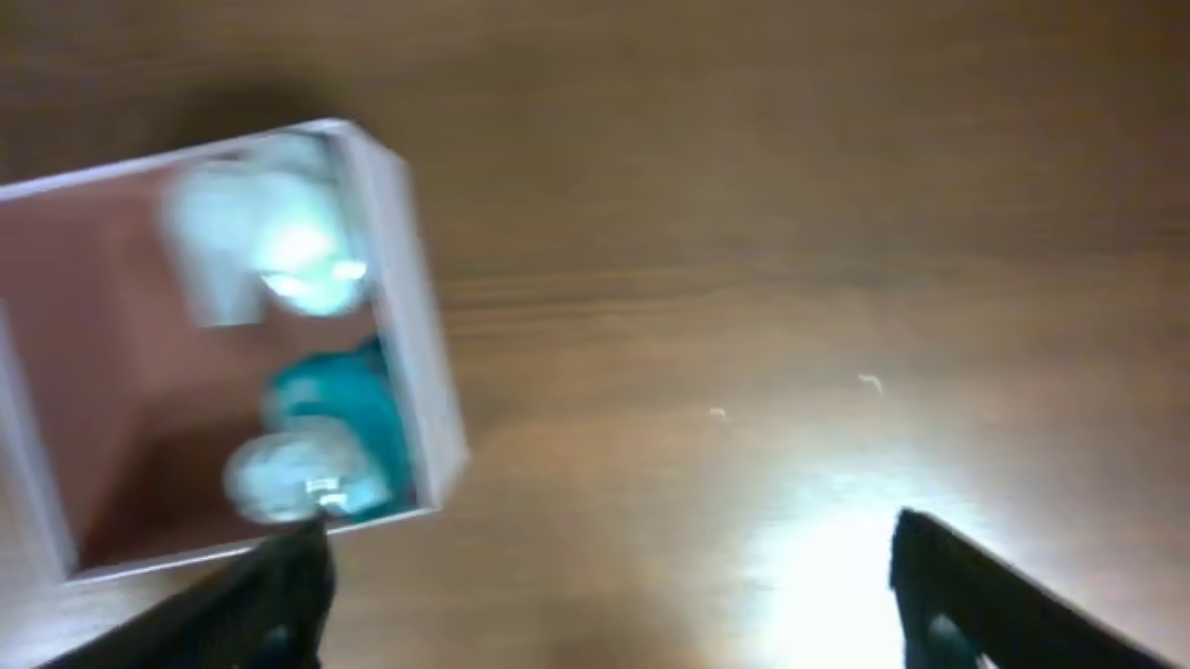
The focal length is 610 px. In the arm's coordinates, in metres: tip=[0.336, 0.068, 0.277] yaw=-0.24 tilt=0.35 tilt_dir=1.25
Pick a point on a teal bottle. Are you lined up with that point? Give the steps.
Teal bottle: pixel (335, 419)
Going straight down, the gripper lands at: (577, 353)
Error right in the image: about -0.103 m
Error up in the image: about -0.015 m
Image right, in the arm's axes = (cos(yaw), sin(yaw)) = (cos(-0.24), sin(-0.24)) = (0.971, -0.238)
Image up, in the arm's axes = (-sin(yaw), cos(yaw)) = (0.238, 0.971)
Move = error right * image right + error up * image up = -0.103 * (0.971, -0.238) + (-0.015) * (0.238, 0.971) = (-0.104, 0.010) m
Goal = tip + move = (0.336, 0.068) + (-0.104, 0.010) = (0.232, 0.078) m
Distance to move = sqrt((-0.104)^2 + 0.010^2) = 0.104 m
Lined up (within 0.02 m)? 0.104 >= 0.02, so no
